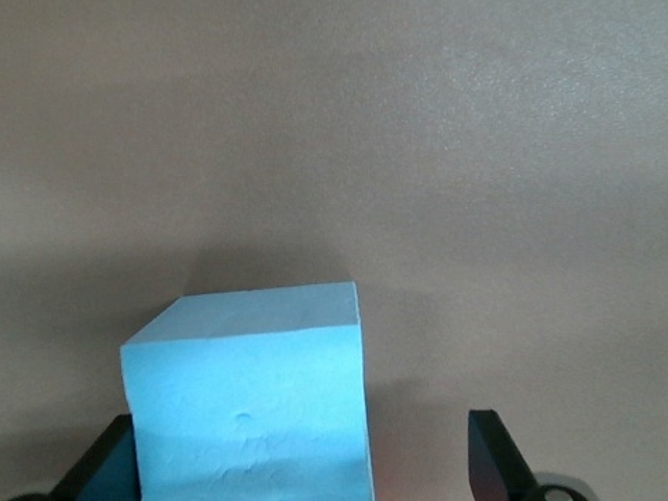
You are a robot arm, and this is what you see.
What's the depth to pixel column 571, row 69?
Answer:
18.4 cm
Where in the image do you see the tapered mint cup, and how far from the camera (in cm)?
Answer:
I don't see the tapered mint cup anywhere in the frame.
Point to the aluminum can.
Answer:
I don't see the aluminum can anywhere in the frame.
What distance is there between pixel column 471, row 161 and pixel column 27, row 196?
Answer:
15.4 cm
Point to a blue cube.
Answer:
column 250, row 424
